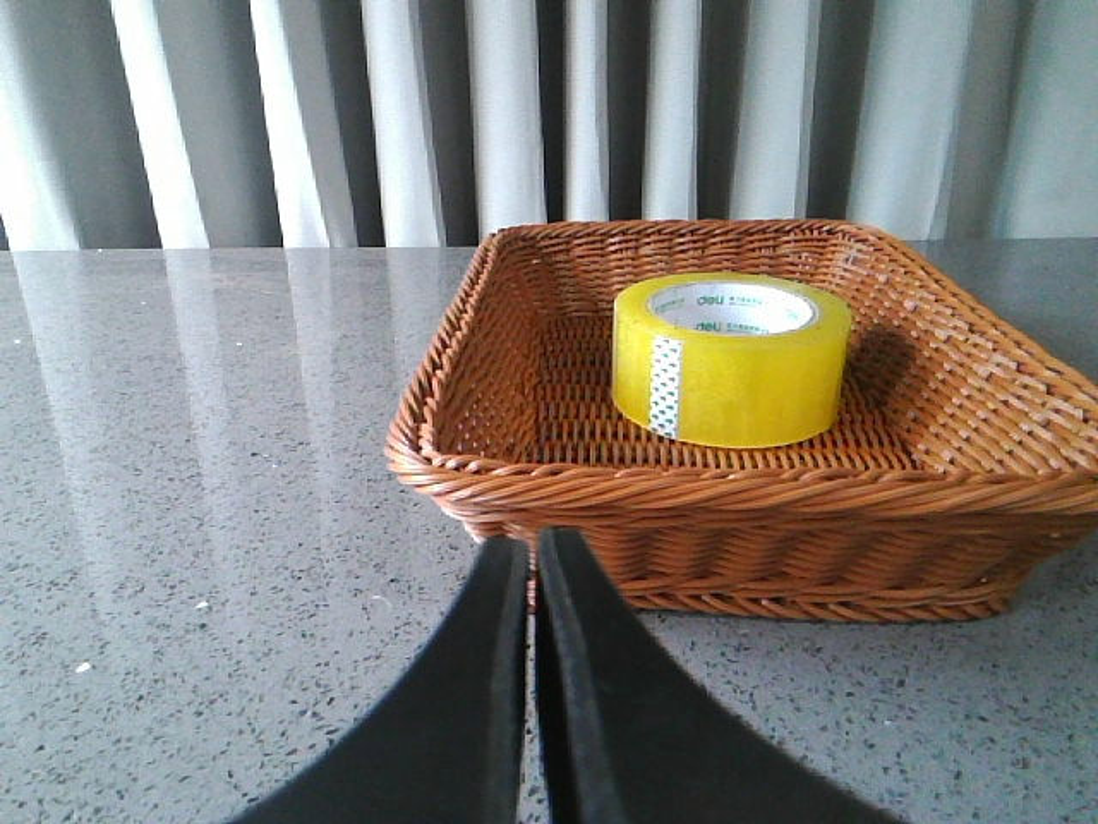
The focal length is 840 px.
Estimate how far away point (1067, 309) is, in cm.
57.9
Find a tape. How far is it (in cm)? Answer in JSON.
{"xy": [729, 359], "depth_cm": 36.5}
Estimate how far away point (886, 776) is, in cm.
23.2
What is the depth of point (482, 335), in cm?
39.2
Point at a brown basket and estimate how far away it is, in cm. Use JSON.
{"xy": [951, 479], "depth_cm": 24.6}
